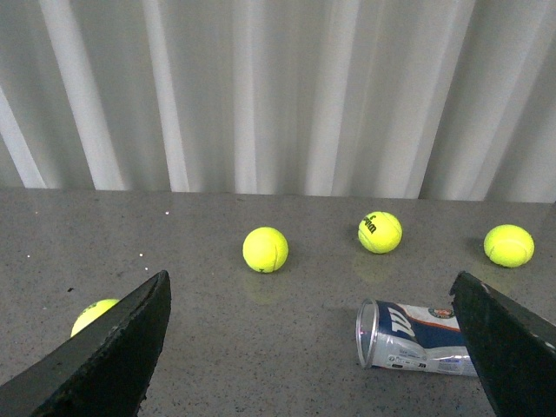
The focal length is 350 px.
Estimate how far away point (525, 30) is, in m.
0.564
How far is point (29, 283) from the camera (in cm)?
47.8
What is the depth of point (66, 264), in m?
0.515
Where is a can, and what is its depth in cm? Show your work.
Location: (417, 336)
Endpoints: (414, 370), (420, 307)
Size in pixels = √((420 - 414)² + (370 - 307)²) = 63 px
True size ≈ 6.9 cm
Depth = focal length × true size / size in pixels = 350 × 6.9 / 63 = 38.3 cm
